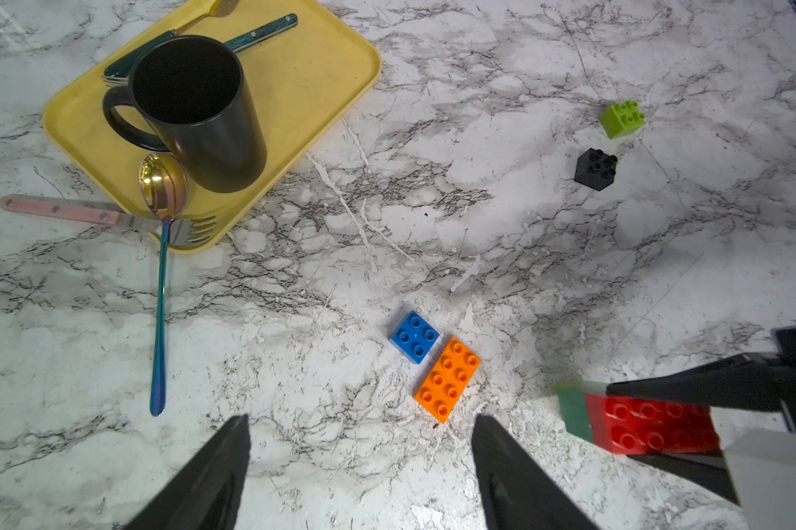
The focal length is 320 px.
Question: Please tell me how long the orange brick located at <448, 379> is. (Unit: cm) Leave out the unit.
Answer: 6.2

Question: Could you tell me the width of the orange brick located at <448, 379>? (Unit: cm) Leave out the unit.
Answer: 3.3

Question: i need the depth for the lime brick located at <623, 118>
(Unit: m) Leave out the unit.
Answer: 0.358

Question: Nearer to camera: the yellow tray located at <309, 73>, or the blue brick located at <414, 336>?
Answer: blue brick

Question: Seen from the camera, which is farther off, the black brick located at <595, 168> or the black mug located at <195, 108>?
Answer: black brick

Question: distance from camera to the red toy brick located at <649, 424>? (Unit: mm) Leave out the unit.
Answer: 198

